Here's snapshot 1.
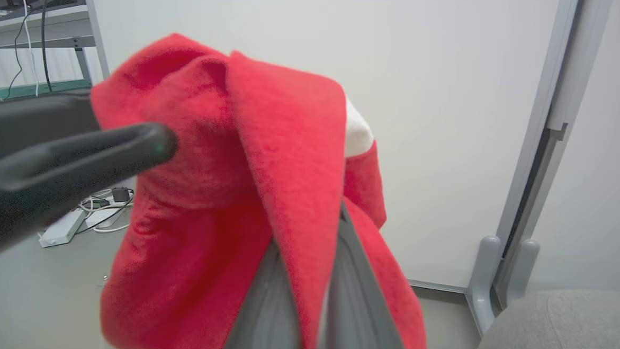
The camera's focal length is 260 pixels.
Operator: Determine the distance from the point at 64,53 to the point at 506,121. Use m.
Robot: 2.265 metres.
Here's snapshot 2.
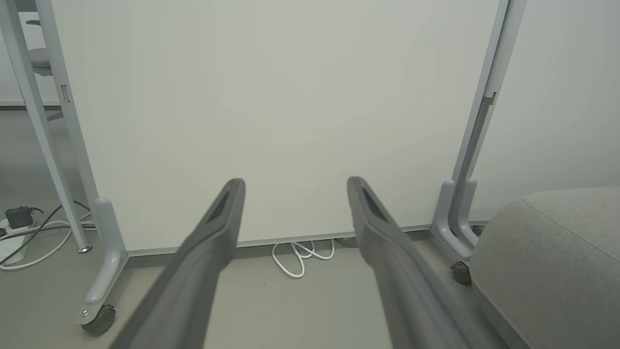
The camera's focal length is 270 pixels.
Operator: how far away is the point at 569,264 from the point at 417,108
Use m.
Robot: 0.445 metres.
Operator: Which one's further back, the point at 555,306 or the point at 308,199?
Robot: The point at 308,199.
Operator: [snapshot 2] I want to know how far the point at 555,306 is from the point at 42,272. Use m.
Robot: 1.217 metres.
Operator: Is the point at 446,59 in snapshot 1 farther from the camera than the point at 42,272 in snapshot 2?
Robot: No.
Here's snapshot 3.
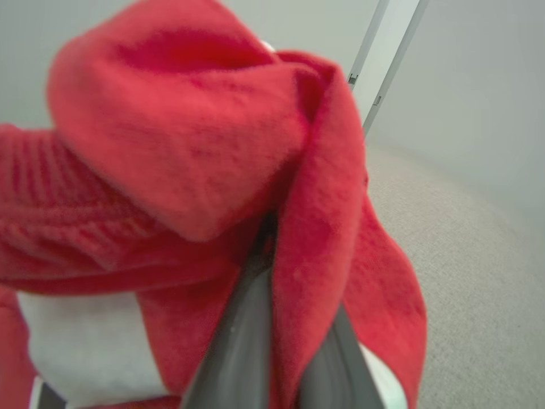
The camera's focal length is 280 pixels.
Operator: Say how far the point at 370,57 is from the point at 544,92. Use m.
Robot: 0.534 metres.
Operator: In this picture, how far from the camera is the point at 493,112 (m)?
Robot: 0.637 metres.
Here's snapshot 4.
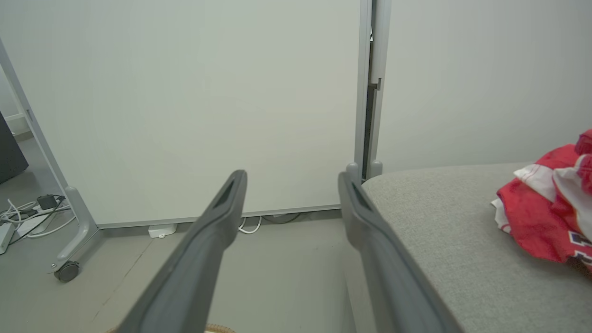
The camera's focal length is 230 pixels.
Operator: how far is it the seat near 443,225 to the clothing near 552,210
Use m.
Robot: 0.116 metres.
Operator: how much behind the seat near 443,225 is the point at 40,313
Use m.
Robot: 0.285 metres.
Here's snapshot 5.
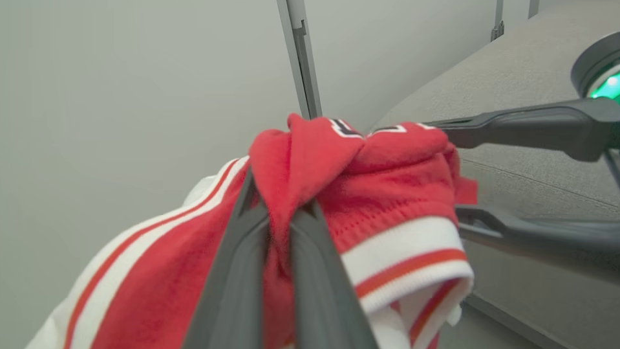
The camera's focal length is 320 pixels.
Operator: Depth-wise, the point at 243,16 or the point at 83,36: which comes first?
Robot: The point at 83,36.
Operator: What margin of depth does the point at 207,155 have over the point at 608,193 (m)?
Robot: 0.292 metres.
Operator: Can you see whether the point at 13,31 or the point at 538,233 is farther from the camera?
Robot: The point at 13,31.
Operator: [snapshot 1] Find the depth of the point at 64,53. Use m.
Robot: 1.544 metres.
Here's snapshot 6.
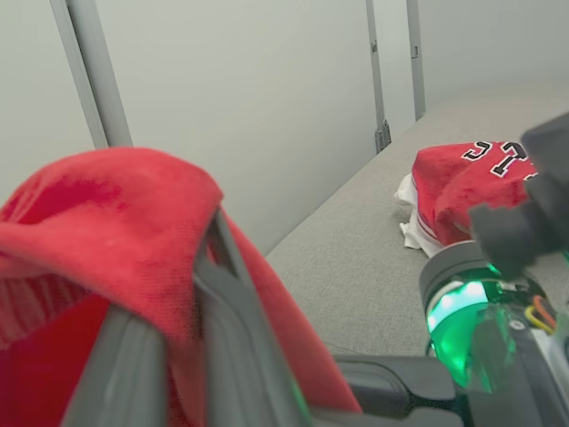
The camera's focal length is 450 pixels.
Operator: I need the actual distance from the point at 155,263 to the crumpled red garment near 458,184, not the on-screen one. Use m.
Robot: 0.471 metres.
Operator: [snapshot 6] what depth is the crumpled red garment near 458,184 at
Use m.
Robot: 0.500 metres.
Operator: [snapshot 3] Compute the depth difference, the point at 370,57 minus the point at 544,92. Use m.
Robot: 0.383 metres.
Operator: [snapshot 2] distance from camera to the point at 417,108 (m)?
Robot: 0.705 metres.
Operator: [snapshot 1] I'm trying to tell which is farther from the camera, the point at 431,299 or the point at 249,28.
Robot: The point at 431,299.
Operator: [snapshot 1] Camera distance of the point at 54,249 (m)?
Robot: 0.931 metres.
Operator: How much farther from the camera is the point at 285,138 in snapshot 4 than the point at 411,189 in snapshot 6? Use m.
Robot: 0.131 metres.
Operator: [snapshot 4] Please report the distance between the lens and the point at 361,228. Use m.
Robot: 0.078 metres.
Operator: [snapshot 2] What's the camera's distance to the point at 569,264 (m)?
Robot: 0.430 metres.
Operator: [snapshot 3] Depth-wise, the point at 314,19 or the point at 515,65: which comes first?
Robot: The point at 515,65.
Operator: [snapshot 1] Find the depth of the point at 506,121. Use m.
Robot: 0.474 metres.
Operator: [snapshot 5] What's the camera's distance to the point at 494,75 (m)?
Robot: 0.578 metres.
